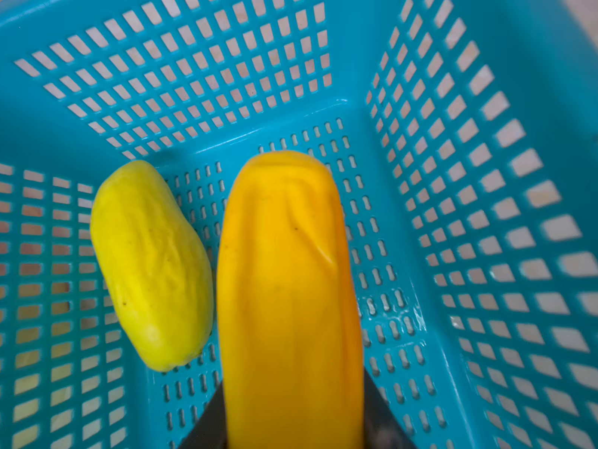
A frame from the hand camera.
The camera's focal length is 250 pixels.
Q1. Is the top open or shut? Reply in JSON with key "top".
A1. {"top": "open"}

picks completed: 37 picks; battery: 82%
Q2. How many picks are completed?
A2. 37 picks are completed.

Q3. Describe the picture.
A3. A longer orange-yellow fruit is close to the camera above a blue slotted plastic basket, with another yellow fruit lying in the basket to its left.

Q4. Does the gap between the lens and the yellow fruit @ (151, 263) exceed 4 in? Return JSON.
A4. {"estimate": true}

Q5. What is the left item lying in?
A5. A blue plastic basket

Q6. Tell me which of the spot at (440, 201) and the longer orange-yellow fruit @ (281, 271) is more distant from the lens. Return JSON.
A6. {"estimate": "spot at (440, 201)"}

